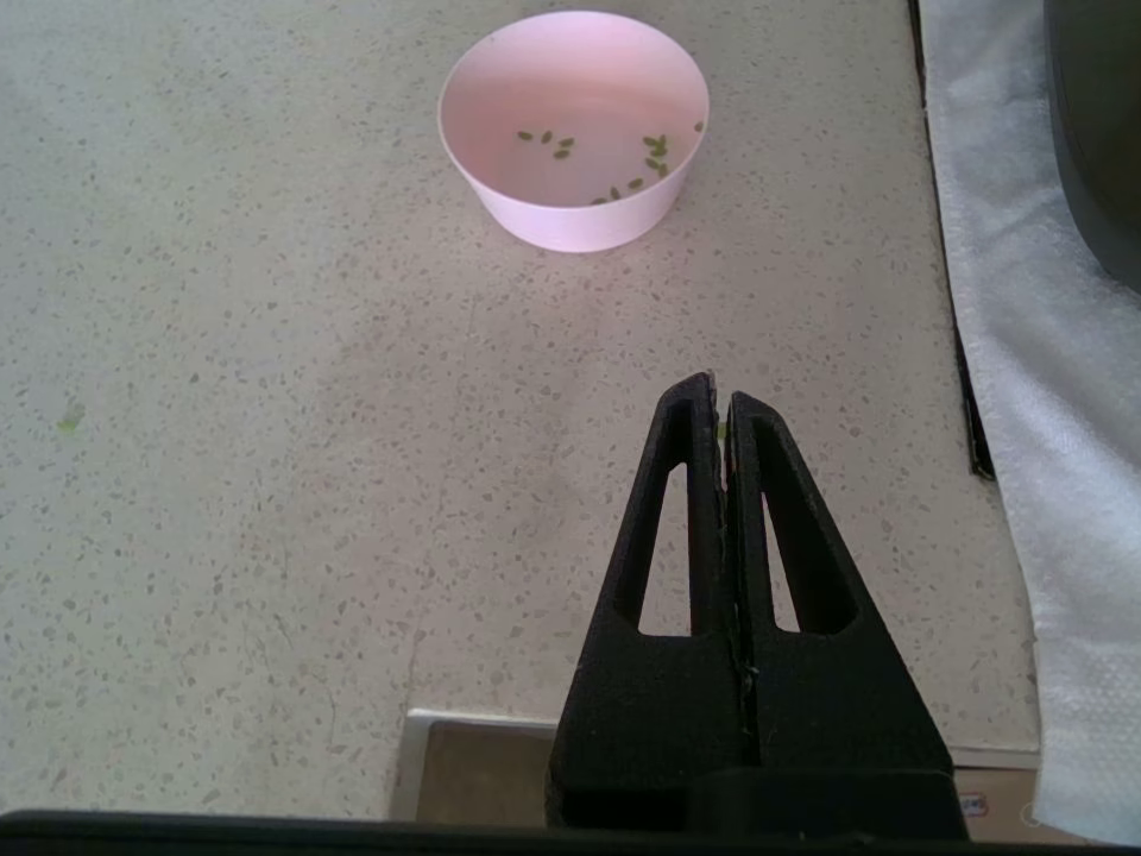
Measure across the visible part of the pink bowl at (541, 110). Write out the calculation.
True size ≈ 11.9 cm
Edge pixels: (453, 66), (683, 181)
Size in pixels = √((683 − 453)² + (181 − 66)²) = 257 px
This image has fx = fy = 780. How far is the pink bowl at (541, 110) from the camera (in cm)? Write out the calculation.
Depth = focal length × true size / size in pixels = 780 × 11.9 / 257 = 36.1 cm
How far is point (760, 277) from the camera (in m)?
0.362
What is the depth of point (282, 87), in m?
0.411
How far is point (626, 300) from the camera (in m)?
0.355
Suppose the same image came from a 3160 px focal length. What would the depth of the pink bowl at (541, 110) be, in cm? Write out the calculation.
Depth = focal length × true size / size in pixels = 3160 × 11.9 / 257 = 146.3 cm
